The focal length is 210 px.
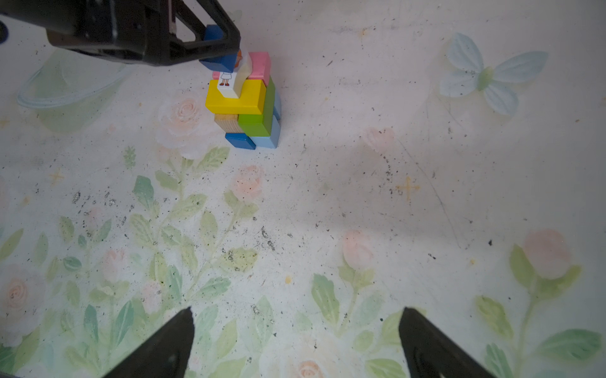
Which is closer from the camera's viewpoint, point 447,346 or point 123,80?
point 447,346

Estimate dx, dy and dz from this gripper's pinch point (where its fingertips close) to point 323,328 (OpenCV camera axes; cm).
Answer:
(3.0, 8.5, 14.4)

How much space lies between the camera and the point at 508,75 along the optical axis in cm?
24.8

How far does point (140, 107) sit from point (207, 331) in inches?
13.07

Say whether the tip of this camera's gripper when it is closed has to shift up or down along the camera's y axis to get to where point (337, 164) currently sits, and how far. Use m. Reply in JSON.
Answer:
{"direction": "up", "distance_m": 0.092}

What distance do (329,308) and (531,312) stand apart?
19.7 centimetres

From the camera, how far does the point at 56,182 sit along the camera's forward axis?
0.345 m

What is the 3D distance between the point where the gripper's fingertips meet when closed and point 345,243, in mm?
165

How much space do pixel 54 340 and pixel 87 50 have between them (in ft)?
1.277

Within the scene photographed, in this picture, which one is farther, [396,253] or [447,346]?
[396,253]

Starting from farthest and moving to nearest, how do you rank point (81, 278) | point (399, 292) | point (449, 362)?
point (81, 278) → point (399, 292) → point (449, 362)

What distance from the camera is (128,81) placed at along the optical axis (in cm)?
35.4

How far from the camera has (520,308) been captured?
21.0 centimetres

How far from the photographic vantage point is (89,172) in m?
0.336

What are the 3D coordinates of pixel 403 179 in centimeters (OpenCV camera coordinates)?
(12.5, -2.2, 25.0)

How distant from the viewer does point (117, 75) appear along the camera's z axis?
36.2 centimetres

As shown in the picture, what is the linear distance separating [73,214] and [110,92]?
196 mm

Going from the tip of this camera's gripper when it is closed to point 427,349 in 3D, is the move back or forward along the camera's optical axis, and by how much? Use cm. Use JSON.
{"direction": "back", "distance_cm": 2.1}

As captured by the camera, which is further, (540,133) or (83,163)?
(83,163)

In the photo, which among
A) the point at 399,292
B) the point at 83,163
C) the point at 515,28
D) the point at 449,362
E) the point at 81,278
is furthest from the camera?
the point at 83,163

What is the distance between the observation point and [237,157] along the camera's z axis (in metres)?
0.293

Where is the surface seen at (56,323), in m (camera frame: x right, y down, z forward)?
(-0.345, 0.165, 0.301)

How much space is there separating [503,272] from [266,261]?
0.834 ft

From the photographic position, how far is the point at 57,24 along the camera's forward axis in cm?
10.2

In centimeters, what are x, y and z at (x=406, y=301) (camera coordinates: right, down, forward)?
(11.8, 10.3, 22.8)

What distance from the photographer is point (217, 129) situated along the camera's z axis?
0.307 meters

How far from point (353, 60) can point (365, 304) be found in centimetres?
29.1
